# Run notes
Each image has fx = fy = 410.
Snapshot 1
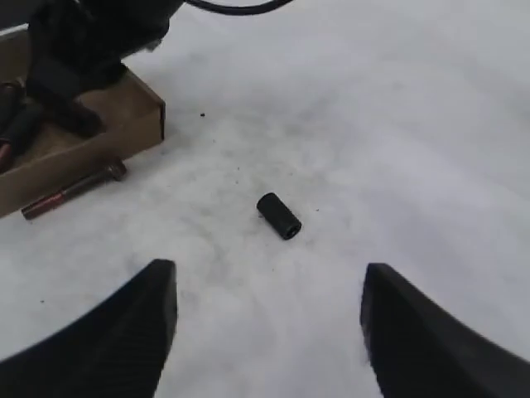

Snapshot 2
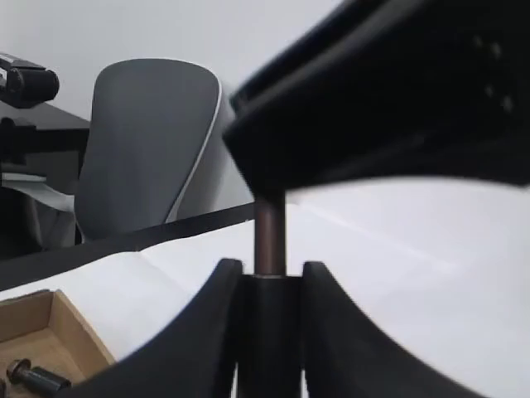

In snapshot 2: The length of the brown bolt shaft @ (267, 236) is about 0.021 m.
